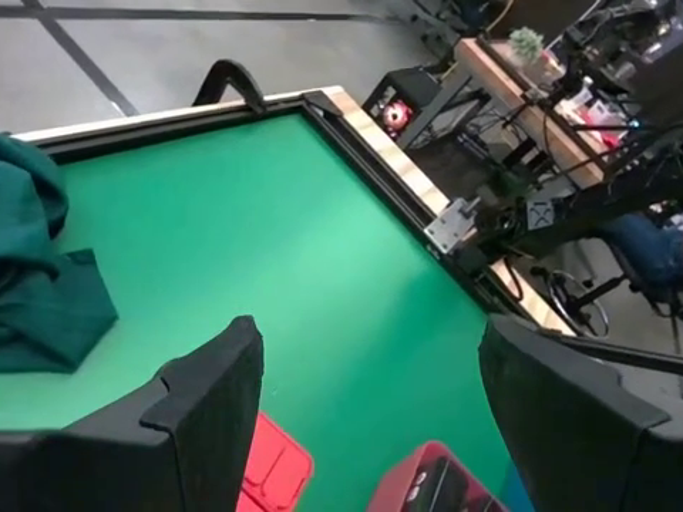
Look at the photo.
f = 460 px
I wonder if the blocks at column 278, row 468 is further away from the camera than the spot at pixel column 565, row 481. Answer yes or no.
Yes
Along the camera's optical axis, how much farther is the spot at pixel column 154, row 290 than the spot at pixel column 22, row 256? Roughly is fine.
0.1 m
Quick one: the spot at pixel column 453, row 151 or the spot at pixel column 377, row 50, which is farther out from the camera?
The spot at pixel column 377, row 50
Let me know the depth of the spot at pixel column 602, row 120. Roughly is fine.
2.2 m
Work out how far the spot at pixel column 229, row 51 is from the camera's viewpoint. Roughly is fine.
2.4 m
The blocks at column 278, row 468 to the spot at pixel column 229, row 51, how far? Roughly is fine.
2.5 m
Between the spot at pixel column 602, row 120 and the spot at pixel column 453, row 151, how far is it? Roughly is fine.
0.8 m
